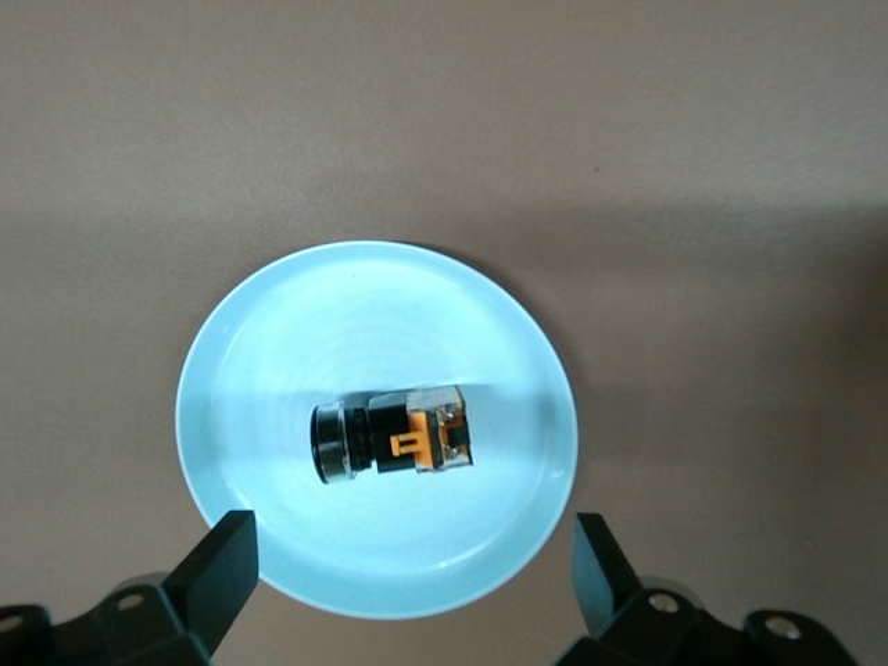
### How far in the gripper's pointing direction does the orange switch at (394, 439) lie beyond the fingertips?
62mm or so.

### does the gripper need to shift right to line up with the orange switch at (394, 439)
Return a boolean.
False

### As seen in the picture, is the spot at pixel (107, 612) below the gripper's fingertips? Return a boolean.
True.

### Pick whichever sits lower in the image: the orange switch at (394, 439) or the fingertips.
In the image, the fingertips appear lower than the orange switch at (394, 439).

